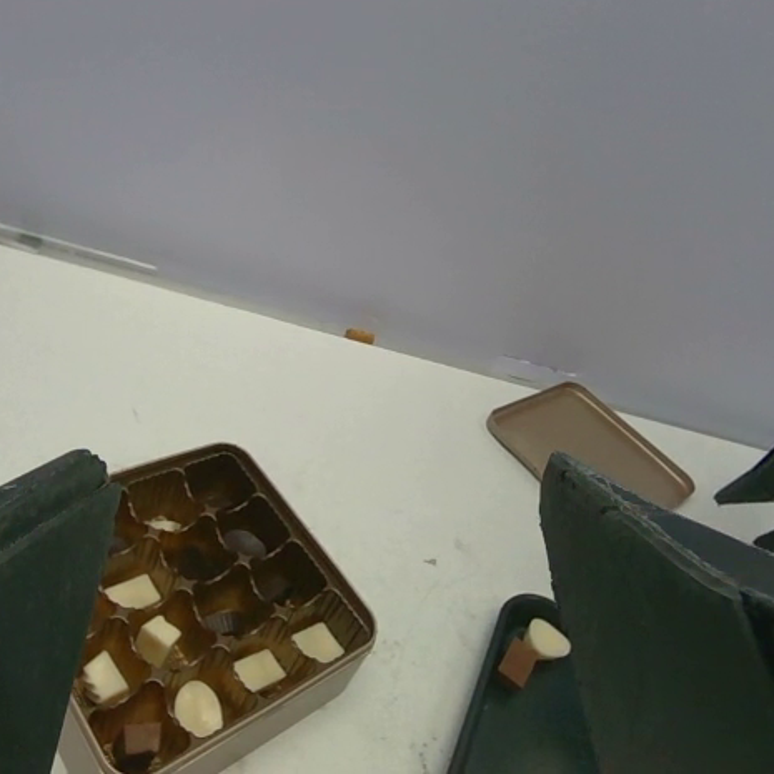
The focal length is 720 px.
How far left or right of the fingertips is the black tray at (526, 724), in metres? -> I'd say 0.132 m right.
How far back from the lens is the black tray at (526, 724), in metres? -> 0.499 m or so.
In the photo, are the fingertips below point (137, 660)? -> No.
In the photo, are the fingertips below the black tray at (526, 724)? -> No.
